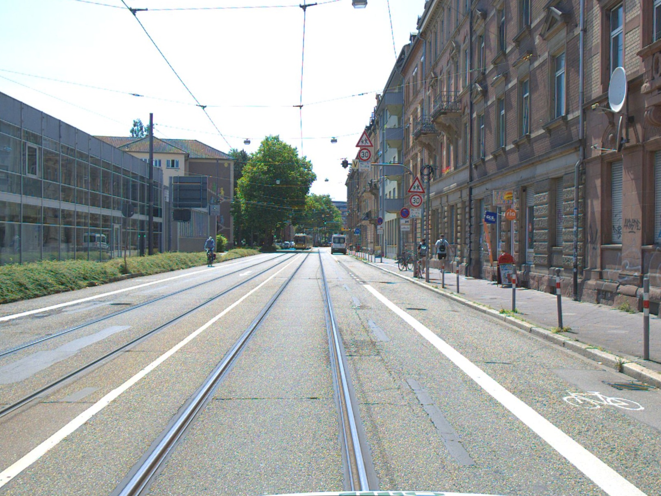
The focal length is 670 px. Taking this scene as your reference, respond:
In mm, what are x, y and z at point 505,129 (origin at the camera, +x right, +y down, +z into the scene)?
(6553, -4247, 24749)

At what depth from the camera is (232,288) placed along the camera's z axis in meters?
21.5

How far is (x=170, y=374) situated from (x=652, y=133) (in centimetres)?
1139

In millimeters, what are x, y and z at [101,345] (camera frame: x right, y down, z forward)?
(-3256, 1321, 9652)

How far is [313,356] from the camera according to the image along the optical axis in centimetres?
896

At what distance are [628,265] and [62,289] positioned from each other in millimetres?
15959

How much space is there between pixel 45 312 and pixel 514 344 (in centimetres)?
940

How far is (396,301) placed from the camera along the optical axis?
18.0 meters

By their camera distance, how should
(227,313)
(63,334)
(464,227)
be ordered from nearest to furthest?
(63,334)
(227,313)
(464,227)

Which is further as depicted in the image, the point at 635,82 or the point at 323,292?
the point at 323,292

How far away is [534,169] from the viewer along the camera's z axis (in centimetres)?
2154

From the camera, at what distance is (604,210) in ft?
53.6

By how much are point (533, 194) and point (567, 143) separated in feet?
12.5

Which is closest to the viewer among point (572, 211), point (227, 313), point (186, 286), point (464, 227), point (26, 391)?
point (26, 391)

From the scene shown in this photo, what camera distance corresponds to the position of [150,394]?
6616 millimetres

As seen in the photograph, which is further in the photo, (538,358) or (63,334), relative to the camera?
(63,334)

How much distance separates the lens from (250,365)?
27.4 ft

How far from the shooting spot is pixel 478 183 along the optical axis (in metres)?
28.8

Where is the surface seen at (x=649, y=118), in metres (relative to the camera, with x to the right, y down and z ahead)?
(6.01, -2.33, 12.35)

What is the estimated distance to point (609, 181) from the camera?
16.2 m

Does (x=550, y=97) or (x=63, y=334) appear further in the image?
(x=550, y=97)

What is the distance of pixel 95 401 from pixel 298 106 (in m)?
16.1

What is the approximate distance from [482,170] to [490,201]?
2053 millimetres
